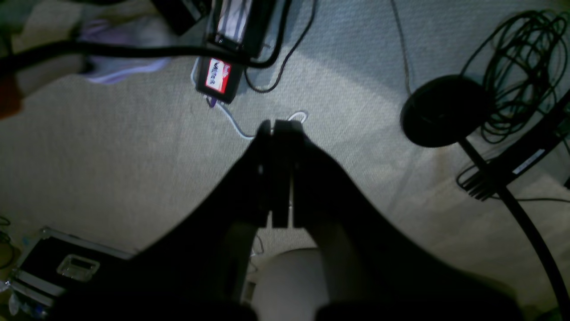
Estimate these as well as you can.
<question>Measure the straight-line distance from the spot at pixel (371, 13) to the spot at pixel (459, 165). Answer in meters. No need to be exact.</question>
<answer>0.25 meters.</answer>
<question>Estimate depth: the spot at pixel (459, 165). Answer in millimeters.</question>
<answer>348 millimeters.</answer>
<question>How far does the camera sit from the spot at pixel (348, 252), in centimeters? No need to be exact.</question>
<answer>6 centimeters.</answer>
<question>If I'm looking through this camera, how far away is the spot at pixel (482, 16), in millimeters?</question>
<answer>228 millimeters.</answer>
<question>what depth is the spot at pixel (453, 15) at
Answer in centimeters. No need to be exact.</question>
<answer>23 centimeters.</answer>
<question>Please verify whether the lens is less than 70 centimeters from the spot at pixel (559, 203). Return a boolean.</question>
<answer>True</answer>
